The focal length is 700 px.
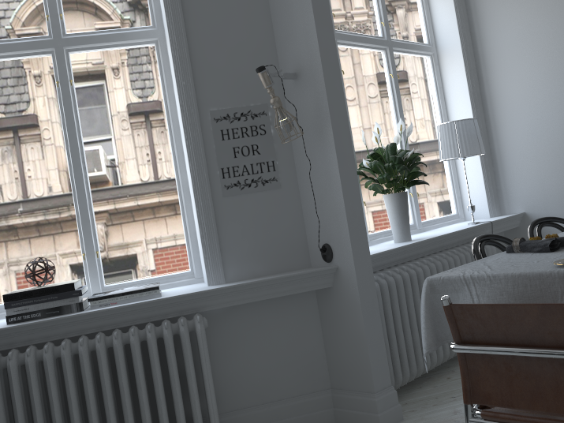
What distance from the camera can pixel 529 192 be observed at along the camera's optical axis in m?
5.49

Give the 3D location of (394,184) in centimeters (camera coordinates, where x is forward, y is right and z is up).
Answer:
(444, 72, 17)

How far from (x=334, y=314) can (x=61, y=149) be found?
1728mm

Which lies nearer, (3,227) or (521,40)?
(3,227)

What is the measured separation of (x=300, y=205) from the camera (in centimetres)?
375

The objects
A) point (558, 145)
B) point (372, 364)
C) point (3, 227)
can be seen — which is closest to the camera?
point (372, 364)

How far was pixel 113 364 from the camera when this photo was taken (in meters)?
3.57

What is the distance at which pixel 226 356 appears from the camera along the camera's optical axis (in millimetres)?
3664

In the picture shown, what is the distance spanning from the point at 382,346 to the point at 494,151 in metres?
2.62

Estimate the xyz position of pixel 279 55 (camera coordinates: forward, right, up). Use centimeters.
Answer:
(374, -1, 84)

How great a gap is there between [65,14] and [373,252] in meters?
2.18

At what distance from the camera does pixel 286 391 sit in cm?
371

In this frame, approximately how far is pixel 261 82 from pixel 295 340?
4.54 ft

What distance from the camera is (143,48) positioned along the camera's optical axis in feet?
13.1

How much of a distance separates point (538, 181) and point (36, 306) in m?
3.85

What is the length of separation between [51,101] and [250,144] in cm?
113

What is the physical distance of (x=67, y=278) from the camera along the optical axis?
3877 mm

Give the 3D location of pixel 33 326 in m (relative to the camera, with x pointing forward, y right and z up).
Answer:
(3.35, -1.15, -0.53)

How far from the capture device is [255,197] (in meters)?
3.71

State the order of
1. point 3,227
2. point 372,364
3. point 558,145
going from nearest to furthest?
point 372,364 → point 3,227 → point 558,145

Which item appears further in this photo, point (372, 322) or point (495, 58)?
point (495, 58)

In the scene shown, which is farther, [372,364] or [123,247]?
[123,247]

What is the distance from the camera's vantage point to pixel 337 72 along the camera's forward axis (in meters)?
3.58
